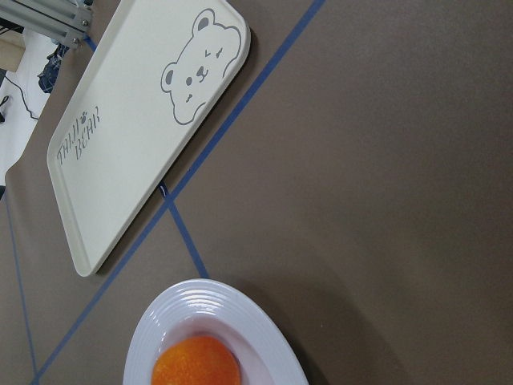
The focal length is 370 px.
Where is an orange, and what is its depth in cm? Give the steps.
Pixel: (200, 360)
Edge pixels: (157, 360), (235, 360)
Apparent size = 235 - 157 = 78 px
Physical size ≈ 6.0 cm
Depth = focal length · physical size / apparent size = 370 · 6.0 / 78 = 28.5 cm
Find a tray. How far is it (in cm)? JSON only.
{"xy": [168, 56], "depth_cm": 43.3}
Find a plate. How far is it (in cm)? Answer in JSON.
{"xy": [193, 308], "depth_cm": 31.5}
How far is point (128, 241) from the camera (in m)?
0.442
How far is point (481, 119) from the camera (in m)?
0.219
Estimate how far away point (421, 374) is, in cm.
22.3
